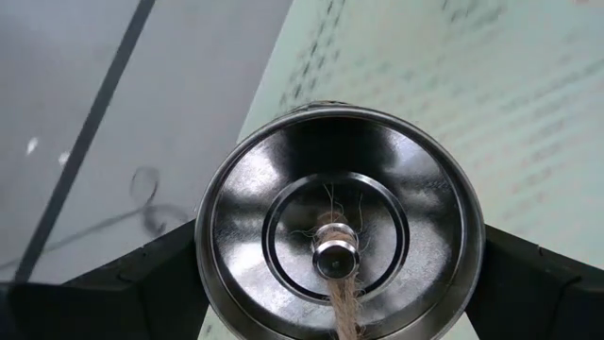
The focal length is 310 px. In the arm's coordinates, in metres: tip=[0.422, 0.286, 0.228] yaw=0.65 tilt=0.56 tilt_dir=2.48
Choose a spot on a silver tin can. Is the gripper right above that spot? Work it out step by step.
Silver tin can: pixel (339, 222)
Spot straight below the gripper: (332, 226)
Offset right in the image: about 0.004 m
Offset up in the image: about 0.001 m
Image right, in the arm's axes = (cos(yaw), sin(yaw)) = (cos(0.65), sin(0.65)) = (0.796, 0.605)
Image up, in the arm's axes = (-sin(yaw), cos(yaw)) = (-0.605, 0.796)
Move = offset right * image right + offset up * image up = 0.004 * (0.796, 0.605) + 0.001 * (-0.605, 0.796) = (0.003, 0.003) m
Target = tip + move = (0.422, 0.286) + (0.003, 0.003) = (0.425, 0.289) m
Distance to move = sqrt(0.003^2 + 0.003^2) = 0.004 m
Lined up (within 0.02 m)? 0.004 < 0.02, so yes
